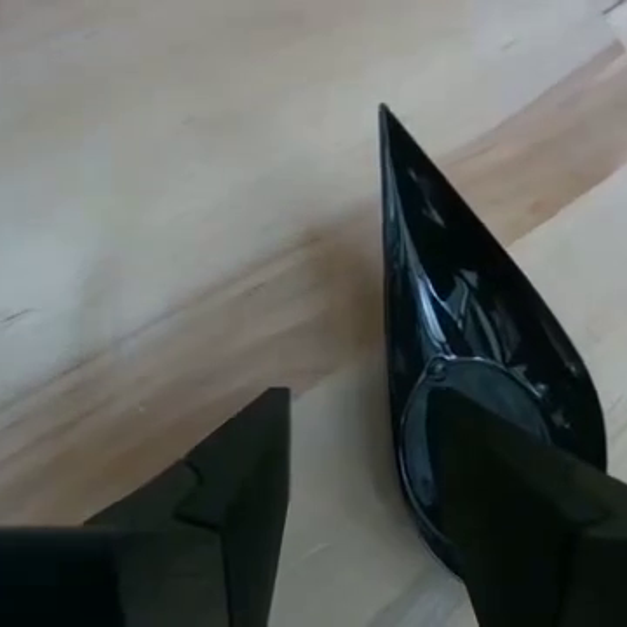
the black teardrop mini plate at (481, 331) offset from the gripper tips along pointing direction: 1.7 cm
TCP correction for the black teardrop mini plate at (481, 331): right: 2.7 cm, then up: 1.1 cm
